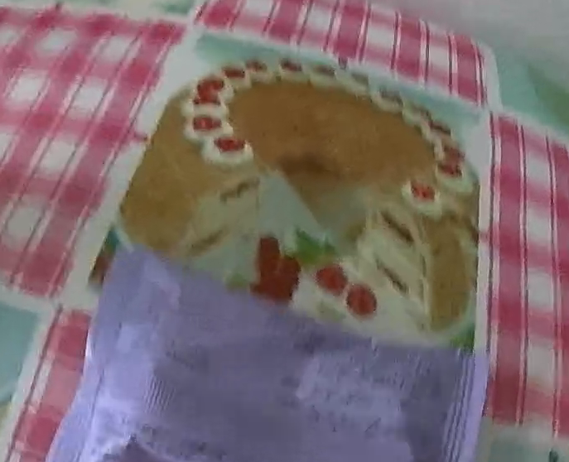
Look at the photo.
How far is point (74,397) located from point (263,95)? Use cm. 11.8 centimetres.
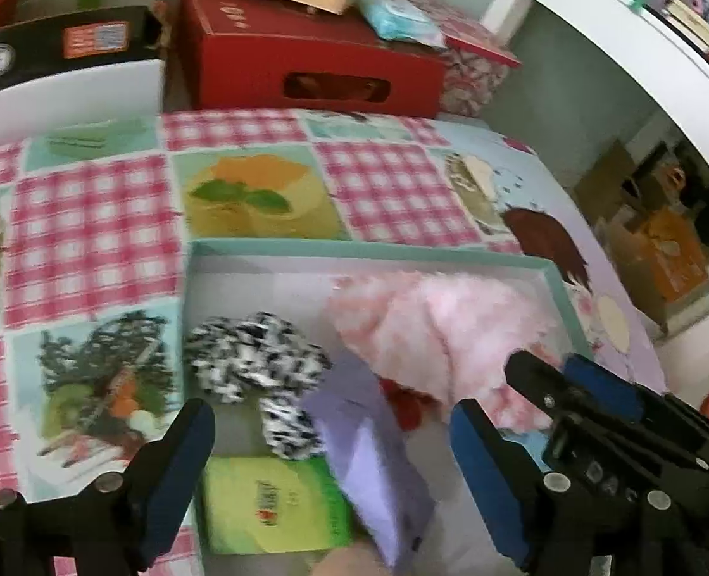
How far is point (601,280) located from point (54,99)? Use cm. 57.1 centimetres.
